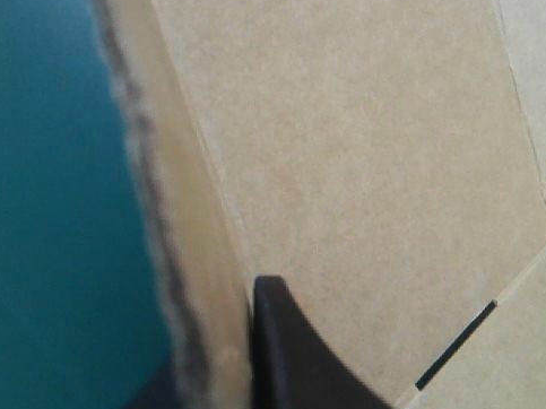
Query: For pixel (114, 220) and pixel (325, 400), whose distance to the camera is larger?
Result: pixel (114, 220)
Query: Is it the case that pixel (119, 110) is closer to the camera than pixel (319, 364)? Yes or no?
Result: no
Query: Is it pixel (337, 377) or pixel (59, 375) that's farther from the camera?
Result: pixel (59, 375)
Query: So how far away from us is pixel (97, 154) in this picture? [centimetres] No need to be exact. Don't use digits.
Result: twenty-eight centimetres
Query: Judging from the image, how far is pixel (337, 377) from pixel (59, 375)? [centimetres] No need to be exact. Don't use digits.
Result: twenty-four centimetres
